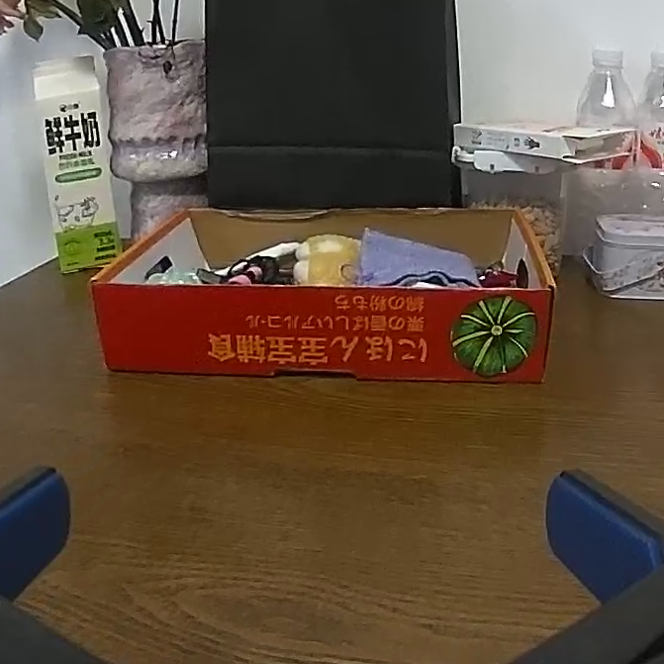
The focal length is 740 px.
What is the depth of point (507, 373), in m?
0.493
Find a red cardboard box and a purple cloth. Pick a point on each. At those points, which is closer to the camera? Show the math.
Red cardboard box: at (421, 335), depth ≈ 49.3 cm
Purple cloth: at (388, 259), depth ≈ 57.9 cm
Depths: 49.3 < 57.9
Answer: red cardboard box
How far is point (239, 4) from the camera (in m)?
0.693
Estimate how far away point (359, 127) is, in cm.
69.5
